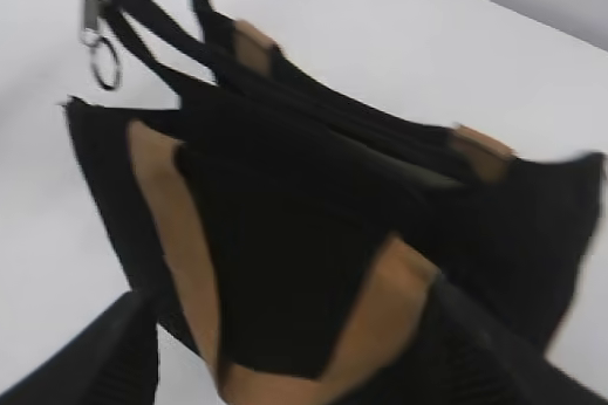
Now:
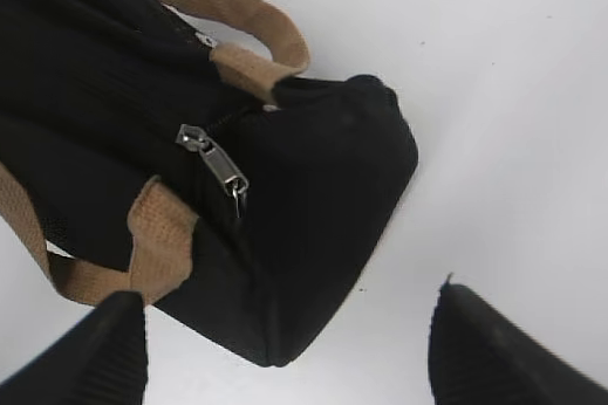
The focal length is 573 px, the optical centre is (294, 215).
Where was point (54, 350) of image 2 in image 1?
on the gripper
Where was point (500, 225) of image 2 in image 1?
[606, 319]
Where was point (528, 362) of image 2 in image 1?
on the gripper
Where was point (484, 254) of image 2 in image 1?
[595, 348]
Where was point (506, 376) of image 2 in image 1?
on the gripper
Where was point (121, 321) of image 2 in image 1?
on the gripper
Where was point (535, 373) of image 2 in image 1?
on the gripper
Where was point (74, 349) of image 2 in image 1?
on the gripper
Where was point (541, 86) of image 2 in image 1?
out of view
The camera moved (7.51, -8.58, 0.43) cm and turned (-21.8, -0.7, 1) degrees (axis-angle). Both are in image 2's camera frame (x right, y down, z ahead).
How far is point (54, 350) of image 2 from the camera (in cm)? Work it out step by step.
In image 1: it moves with the camera, so can't triangulate
Depth ≈ 9.3 cm
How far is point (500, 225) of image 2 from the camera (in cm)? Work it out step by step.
In image 1: (606, 319)
Lens distortion: small
With the camera's turn undone = (606, 319) rotated by (21.8, 0.7, -1) degrees = (617, 93)
Disparity in y = 93 - 225 = -132 px
Pixels from centre = 93 - 215 = -122 px
Depth = (focal length × move down - pixels from centre × move ahead) / disparity = (573 × (-8.58) - (-122) × 0.43) / (-132) = (-4916.34 - (-52.46)) / (-132) = -4863.88 / (-132) = 36.8 cm
